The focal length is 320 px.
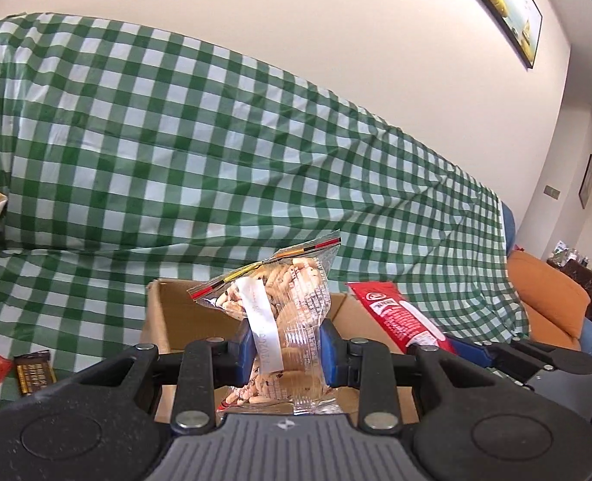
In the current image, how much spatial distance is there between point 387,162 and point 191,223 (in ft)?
1.671

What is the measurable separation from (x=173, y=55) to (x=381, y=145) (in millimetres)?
522

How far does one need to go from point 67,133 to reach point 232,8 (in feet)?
1.567

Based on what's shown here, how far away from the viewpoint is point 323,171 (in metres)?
0.669

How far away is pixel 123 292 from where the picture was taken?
452mm

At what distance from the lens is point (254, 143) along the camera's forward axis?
1.894 feet

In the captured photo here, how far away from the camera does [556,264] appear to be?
8.053ft

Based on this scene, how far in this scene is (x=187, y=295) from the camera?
13.23 inches

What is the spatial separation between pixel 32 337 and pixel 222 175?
405mm

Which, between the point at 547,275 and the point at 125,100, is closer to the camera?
the point at 125,100

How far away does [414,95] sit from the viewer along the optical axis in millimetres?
923

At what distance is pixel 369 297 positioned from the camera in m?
0.285

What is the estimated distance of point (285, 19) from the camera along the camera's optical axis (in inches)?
25.87

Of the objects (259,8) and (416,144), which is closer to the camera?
(259,8)

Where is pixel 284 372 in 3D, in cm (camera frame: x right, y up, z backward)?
(-0.5, -6.0, -13.8)

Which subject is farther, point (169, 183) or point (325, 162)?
point (325, 162)

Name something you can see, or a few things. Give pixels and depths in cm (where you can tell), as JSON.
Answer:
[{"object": "red packet", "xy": [396, 313], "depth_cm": 26.6}, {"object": "open cardboard box", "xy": [168, 318]}, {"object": "dark bar", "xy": [34, 373], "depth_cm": 23.4}, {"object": "orange cushion", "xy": [548, 302], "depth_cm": 99.2}]

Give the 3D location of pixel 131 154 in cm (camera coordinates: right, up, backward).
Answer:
(-26.1, 13.9, -45.3)
